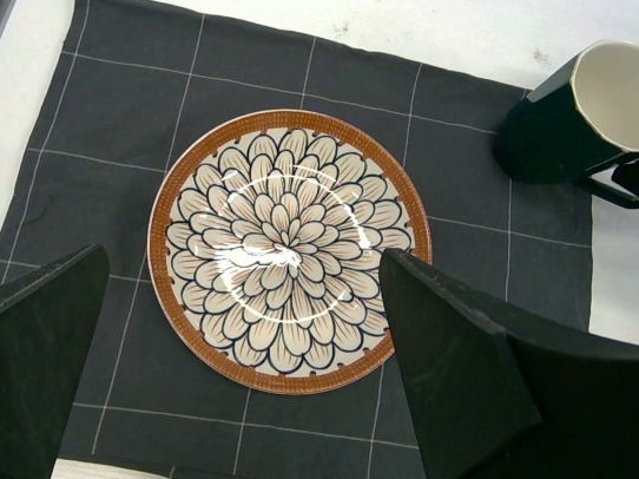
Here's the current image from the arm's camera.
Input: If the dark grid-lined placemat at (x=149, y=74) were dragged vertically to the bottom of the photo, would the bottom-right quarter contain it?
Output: no
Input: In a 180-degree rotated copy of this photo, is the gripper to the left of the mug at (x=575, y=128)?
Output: no
